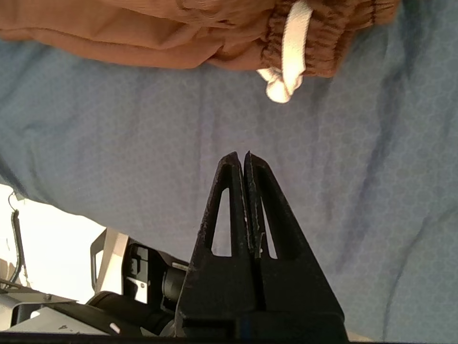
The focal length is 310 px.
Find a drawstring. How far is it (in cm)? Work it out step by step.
Position in the image: (284, 79)
Edges: (268, 96), (309, 20)
Apparent span = √((309 − 268)² + (96 − 20)²) = 86 px
True span ≈ 4.6 cm
Depth = focal length × true span / apparent span = 310 × 4.6 / 86 = 16.6 cm
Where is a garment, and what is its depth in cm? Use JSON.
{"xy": [168, 34], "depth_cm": 20.4}
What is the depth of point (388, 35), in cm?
16.5
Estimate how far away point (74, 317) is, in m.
0.475
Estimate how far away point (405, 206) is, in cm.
18.0
